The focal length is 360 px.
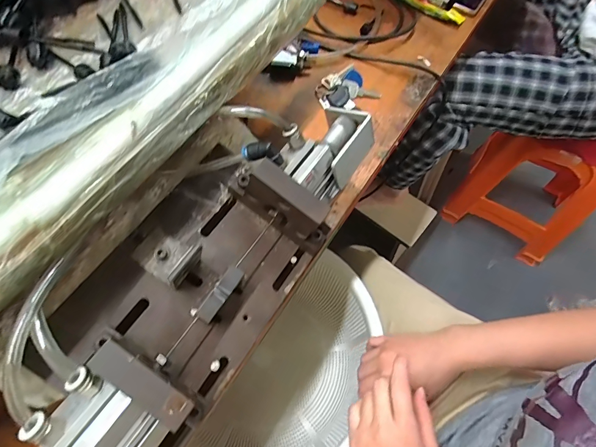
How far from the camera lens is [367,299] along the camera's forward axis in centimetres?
53.6

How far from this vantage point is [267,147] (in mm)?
302

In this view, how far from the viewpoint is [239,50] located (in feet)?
1.01

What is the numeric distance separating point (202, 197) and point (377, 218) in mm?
770

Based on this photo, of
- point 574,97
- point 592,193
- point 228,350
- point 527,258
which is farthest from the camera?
point 527,258

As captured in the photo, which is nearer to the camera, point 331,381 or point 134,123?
point 134,123

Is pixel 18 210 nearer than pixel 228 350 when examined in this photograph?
Yes

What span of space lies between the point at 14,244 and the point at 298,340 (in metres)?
0.51

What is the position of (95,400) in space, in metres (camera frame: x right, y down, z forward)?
(-0.131, 0.115, 0.232)

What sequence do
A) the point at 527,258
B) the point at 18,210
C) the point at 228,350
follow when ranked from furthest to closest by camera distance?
the point at 527,258
the point at 228,350
the point at 18,210

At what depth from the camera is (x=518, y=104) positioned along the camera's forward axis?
648 mm

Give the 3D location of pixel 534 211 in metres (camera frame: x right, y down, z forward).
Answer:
(0.904, -0.045, 1.361)

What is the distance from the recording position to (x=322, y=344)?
0.65 metres

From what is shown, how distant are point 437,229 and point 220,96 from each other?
1100 millimetres

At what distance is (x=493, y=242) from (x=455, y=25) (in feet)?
2.81

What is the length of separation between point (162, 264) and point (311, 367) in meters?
0.42

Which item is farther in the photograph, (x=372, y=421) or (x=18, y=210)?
(x=372, y=421)

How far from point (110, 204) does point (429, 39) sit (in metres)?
0.53

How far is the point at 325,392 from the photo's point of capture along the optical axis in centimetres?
58.0

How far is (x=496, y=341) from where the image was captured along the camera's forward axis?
385mm

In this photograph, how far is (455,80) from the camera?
63.1 centimetres

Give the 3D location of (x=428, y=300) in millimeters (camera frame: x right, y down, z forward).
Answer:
(196, 115, 531)

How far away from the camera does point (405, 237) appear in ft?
3.43
